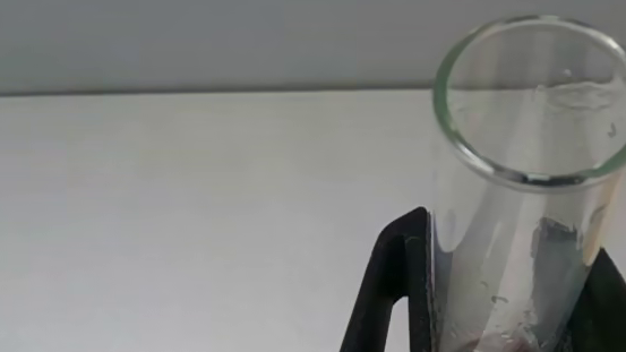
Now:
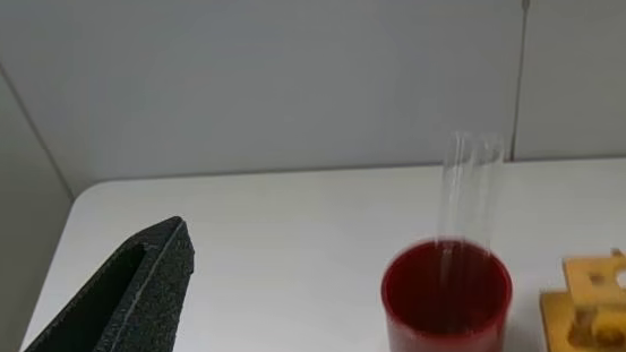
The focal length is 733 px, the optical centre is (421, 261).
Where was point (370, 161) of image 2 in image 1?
[369, 73]
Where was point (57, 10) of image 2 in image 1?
out of view
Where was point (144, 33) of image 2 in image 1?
out of view
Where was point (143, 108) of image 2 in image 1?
out of view
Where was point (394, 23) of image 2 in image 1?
out of view
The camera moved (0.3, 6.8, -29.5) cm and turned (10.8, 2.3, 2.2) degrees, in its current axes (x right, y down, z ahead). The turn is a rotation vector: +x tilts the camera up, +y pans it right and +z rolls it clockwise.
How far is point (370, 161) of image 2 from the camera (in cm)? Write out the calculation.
In image 1: (369, 73)
Lens distortion: small
With the camera's turn undone = (369, 73) rotated by (-10.8, -2.3, -2.2) degrees = (337, 217)
Shift in y = 217 - 161 = 56 px
Pixels from centre = 217 - 261 = -44 px
Depth = (focal length * move down - pixels from centre * move ahead) / shift = (733 * 6.8 - (-44) * (-29.5)) / 56 = (4984.4 - 1298) / 56 = 3686.4 / 56 = 65.8 cm
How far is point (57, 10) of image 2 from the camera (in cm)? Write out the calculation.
In image 1: out of view, so can't triangulate
Estimated depth: about 53.8 cm
